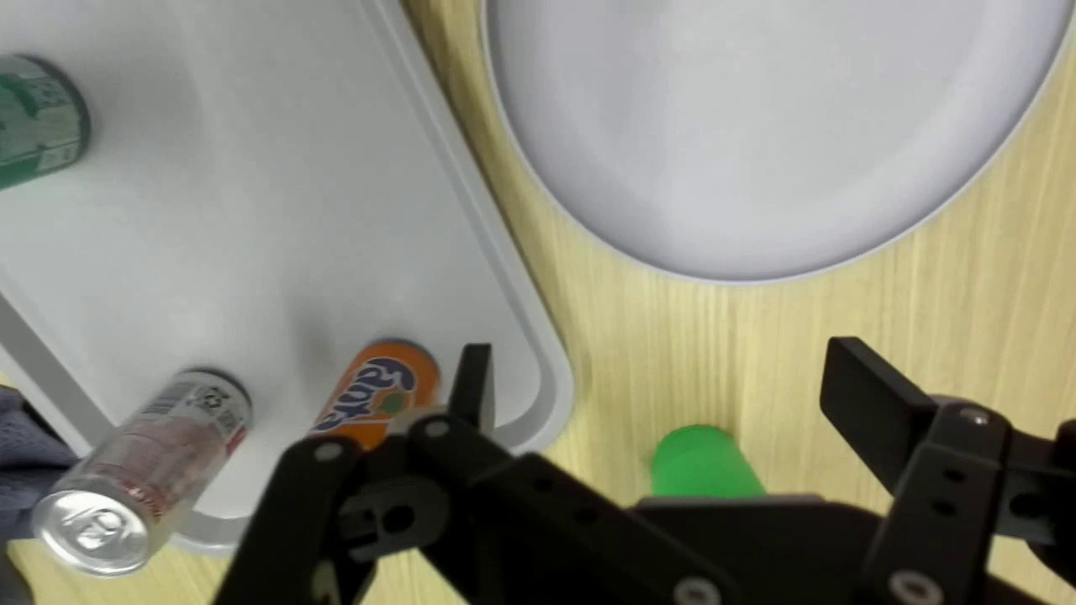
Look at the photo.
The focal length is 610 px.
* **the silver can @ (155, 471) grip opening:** 5.5 cm
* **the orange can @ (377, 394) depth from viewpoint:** 30.6 cm
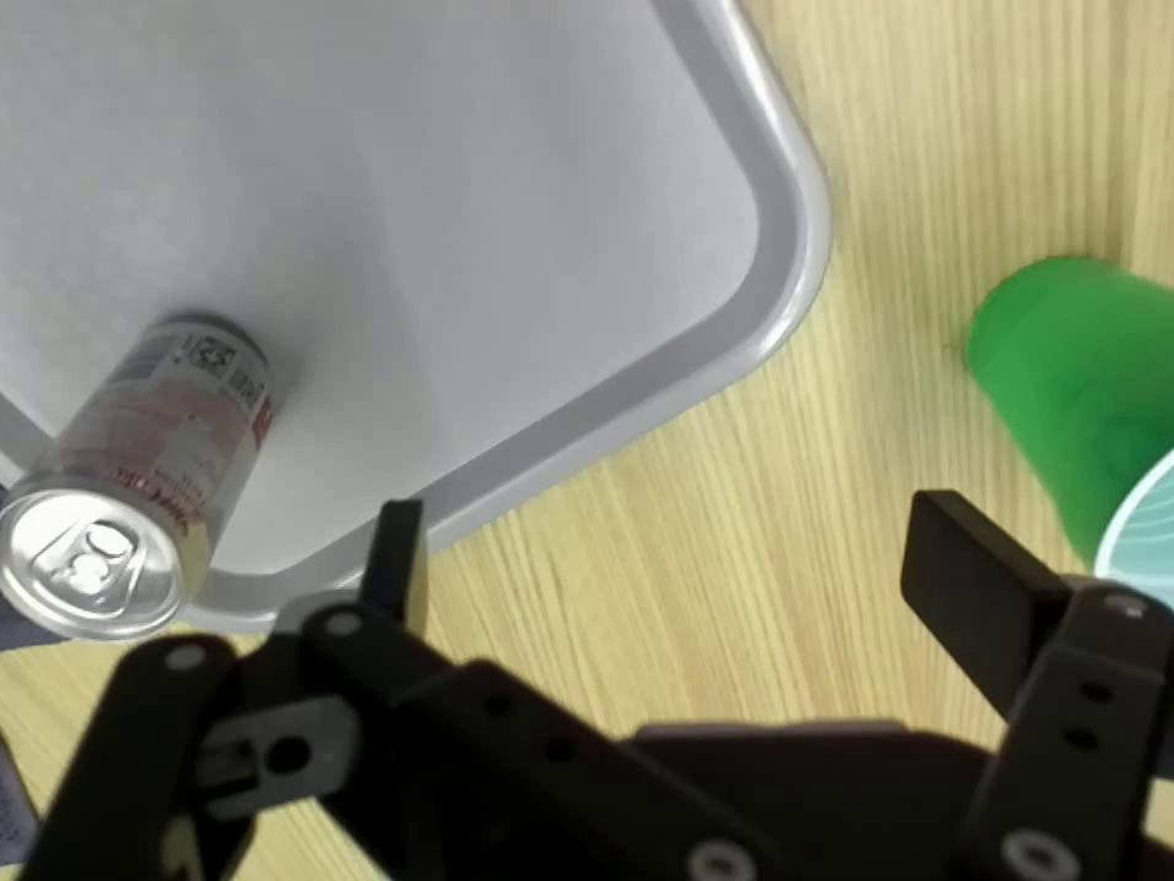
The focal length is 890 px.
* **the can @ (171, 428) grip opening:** 5.4 cm
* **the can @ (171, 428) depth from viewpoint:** 26.1 cm
